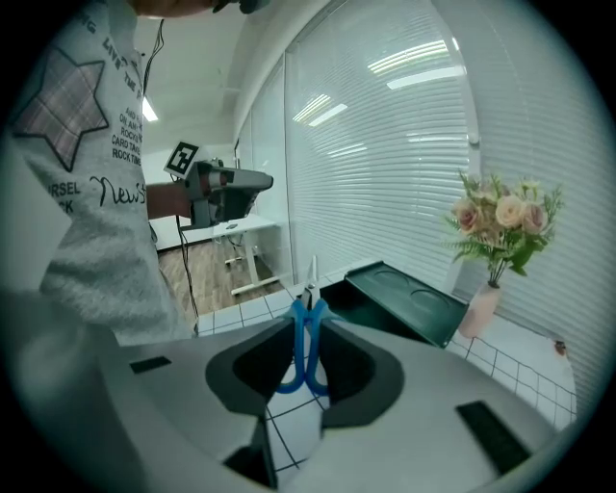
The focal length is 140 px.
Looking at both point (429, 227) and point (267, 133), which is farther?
point (267, 133)

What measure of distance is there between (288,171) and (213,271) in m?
1.93

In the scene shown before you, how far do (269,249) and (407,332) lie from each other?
71.58 inches

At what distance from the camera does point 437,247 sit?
0.38 m

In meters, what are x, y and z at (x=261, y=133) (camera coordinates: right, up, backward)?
(-0.545, 1.288, -1.345)

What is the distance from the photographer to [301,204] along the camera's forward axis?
995 mm

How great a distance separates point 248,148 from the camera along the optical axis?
1.85 m

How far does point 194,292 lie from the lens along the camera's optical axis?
5.004 ft

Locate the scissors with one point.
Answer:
(308, 348)

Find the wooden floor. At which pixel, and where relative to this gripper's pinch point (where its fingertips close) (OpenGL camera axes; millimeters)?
[207,266], offset (-1737, -265, -2065)

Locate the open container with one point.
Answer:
(404, 295)

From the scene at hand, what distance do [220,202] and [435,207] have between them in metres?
0.58

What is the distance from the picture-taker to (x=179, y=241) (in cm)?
291.0

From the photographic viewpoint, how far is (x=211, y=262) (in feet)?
7.60

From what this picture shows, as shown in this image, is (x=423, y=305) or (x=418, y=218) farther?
(x=418, y=218)

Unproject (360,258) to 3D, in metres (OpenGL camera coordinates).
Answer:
(0.243, -0.052, -0.673)

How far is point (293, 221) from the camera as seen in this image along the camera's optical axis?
115.9cm

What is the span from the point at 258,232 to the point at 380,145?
6.516ft

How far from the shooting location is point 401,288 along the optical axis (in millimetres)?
279

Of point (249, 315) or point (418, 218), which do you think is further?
point (418, 218)
